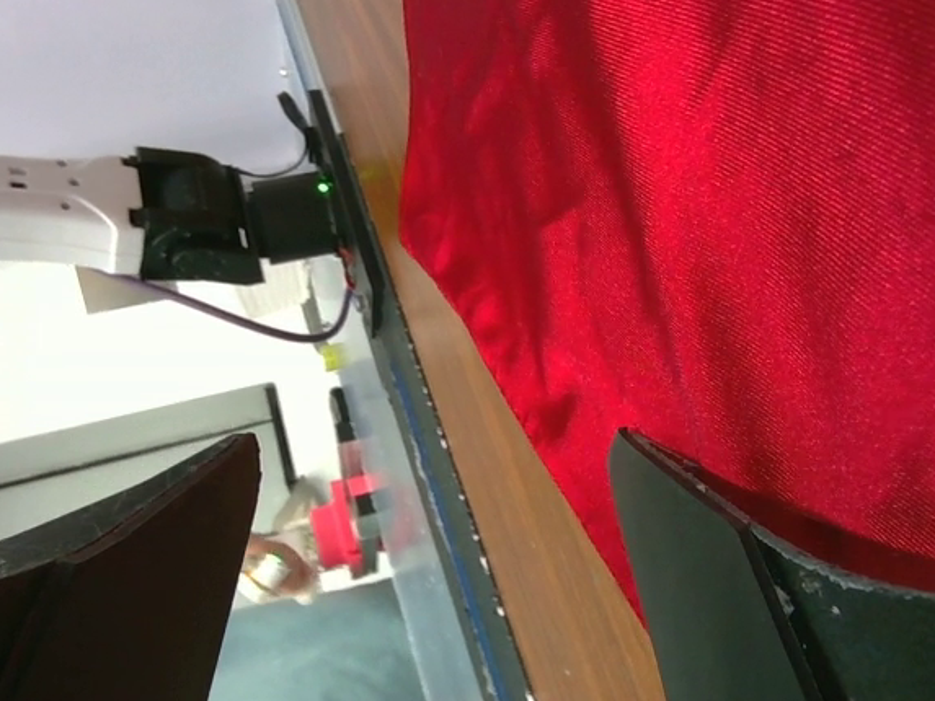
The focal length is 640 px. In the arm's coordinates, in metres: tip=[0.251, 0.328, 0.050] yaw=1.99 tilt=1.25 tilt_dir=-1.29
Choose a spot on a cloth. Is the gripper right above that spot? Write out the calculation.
Cloth: pixel (676, 188)
Where the gripper would land: (596, 401)
Error right in the image ≈ 0.008 m
Error up in the image ≈ 0.061 m
Image right, in the arm's axes = (cos(yaw), sin(yaw)) = (cos(1.99), sin(1.99)) = (-0.407, 0.913)
Image up, in the arm's axes = (-sin(yaw), cos(yaw)) = (-0.913, -0.407)
Move = error right × image right + error up × image up = 0.008 × (-0.407, 0.913) + 0.061 × (-0.913, -0.407) = (-0.059, -0.018) m
Target = tip + move = (0.251, 0.328) + (-0.059, -0.018) = (0.192, 0.310) m
Distance to move = √((-0.059)² + (-0.018)²) = 0.062 m
Lined up (within 0.02 m)? 0.062 ≥ 0.02, so no
